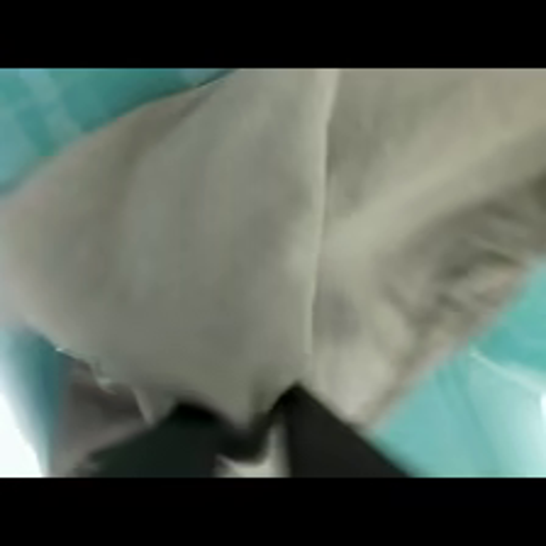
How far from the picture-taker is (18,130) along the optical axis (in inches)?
10.33
